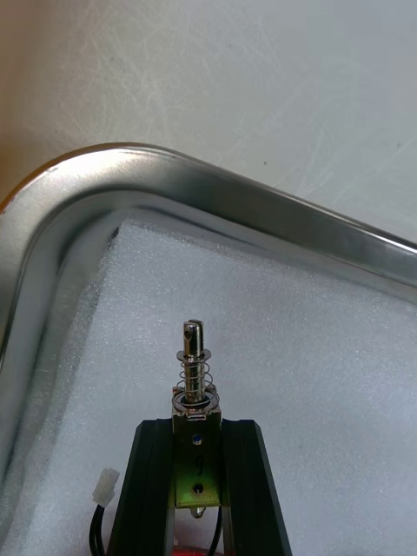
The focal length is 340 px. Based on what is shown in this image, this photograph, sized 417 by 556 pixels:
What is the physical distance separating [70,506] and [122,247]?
0.354 feet

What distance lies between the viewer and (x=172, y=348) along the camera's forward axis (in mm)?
125

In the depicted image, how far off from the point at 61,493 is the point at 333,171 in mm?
160

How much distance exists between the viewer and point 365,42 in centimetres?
11.2

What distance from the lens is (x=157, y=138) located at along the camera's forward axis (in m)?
0.111

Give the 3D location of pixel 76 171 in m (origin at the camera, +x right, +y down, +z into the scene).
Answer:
(-0.030, -0.024, 0.083)

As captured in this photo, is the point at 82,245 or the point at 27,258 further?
the point at 82,245

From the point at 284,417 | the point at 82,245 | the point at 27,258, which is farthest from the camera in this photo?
the point at 284,417

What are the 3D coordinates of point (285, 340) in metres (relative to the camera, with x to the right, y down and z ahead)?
(0.033, 0.027, 0.130)

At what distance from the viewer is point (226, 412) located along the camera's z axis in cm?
13.4

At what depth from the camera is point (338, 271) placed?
0.412ft

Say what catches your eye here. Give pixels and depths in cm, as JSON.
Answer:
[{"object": "metal tray", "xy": [261, 201], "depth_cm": 8.9}]

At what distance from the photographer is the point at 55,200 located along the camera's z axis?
8.4cm

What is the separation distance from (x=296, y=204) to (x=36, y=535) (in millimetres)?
161

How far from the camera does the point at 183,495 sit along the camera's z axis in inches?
3.72

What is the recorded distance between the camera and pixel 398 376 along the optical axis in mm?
140

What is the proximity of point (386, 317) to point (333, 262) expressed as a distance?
0.174ft

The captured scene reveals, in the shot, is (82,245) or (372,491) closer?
(82,245)
